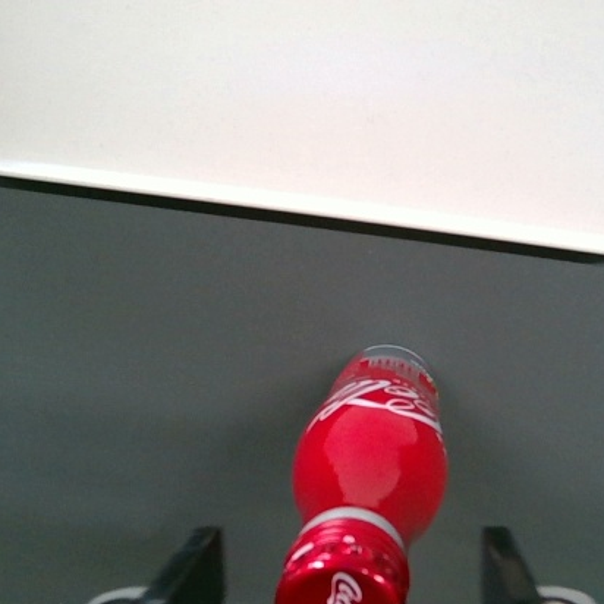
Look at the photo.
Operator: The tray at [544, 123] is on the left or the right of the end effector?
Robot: right
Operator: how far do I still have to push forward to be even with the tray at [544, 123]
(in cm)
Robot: 14
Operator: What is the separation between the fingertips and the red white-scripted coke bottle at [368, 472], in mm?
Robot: 21
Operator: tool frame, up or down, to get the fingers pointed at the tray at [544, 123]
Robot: up
